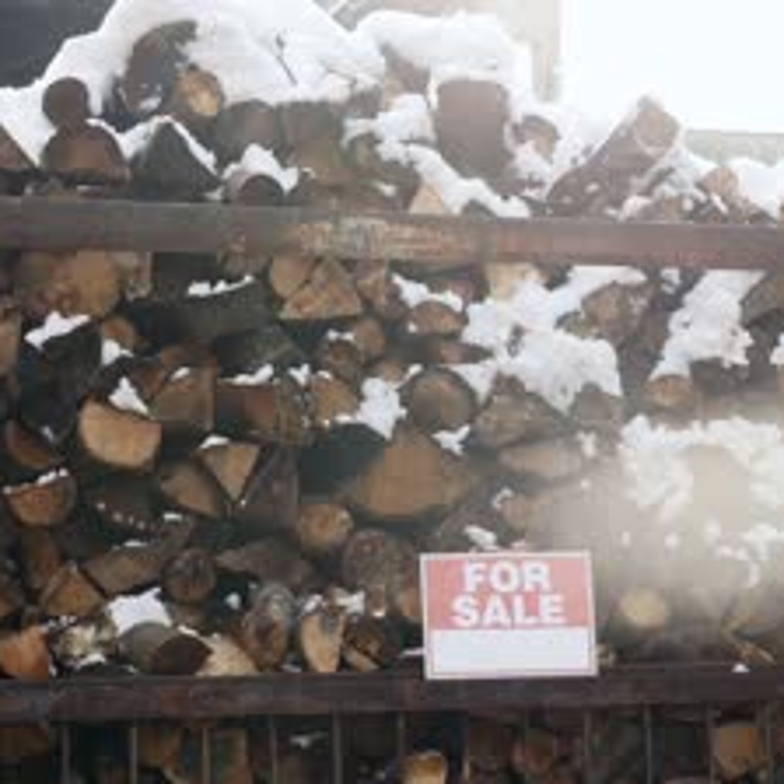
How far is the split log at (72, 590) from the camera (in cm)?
361.5
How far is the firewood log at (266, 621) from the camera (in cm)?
360.0
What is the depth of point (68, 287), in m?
3.629
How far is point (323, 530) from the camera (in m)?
3.730
